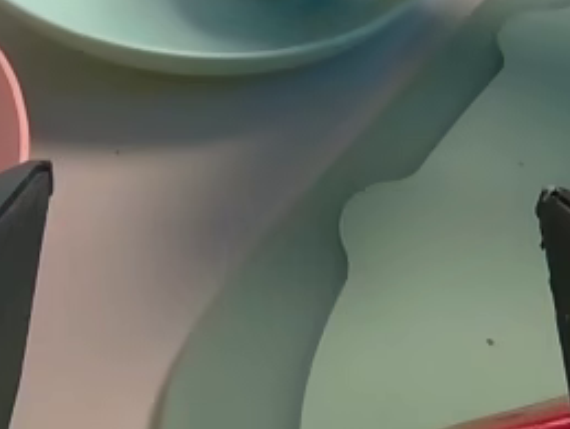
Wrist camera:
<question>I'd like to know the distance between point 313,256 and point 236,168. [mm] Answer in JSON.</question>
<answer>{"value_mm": 40}</answer>
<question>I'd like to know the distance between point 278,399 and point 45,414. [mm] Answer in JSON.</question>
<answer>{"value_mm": 59}</answer>
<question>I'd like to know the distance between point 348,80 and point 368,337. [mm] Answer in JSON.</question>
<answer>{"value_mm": 96}</answer>
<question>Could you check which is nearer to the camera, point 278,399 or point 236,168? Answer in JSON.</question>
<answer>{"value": "point 278,399"}</answer>
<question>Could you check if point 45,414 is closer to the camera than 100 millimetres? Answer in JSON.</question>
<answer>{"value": false}</answer>
